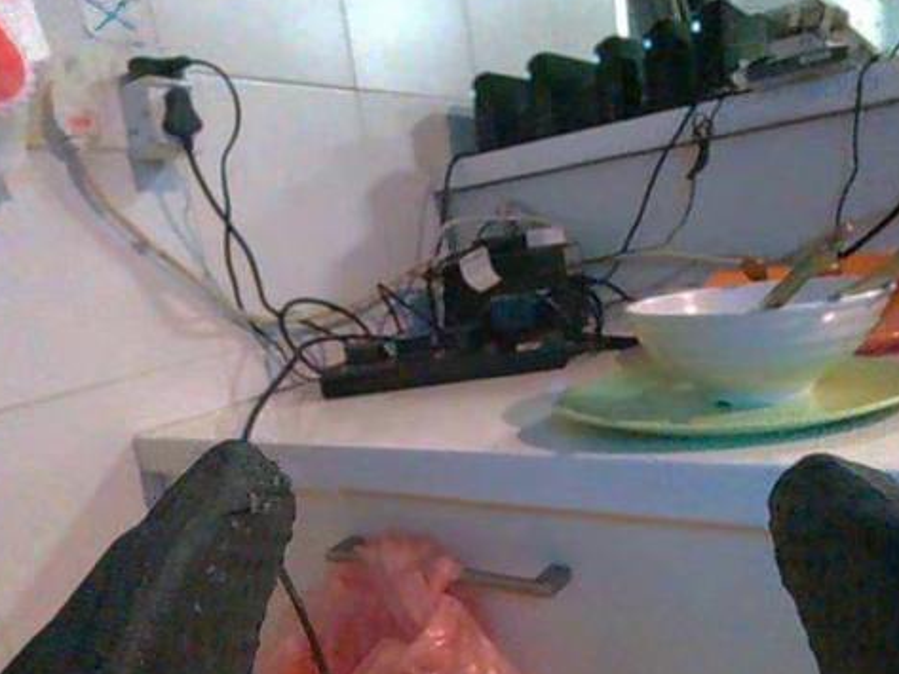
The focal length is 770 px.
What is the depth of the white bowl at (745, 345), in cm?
43.4
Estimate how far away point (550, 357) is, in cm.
73.5
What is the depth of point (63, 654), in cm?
6.2
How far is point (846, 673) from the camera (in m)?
0.084
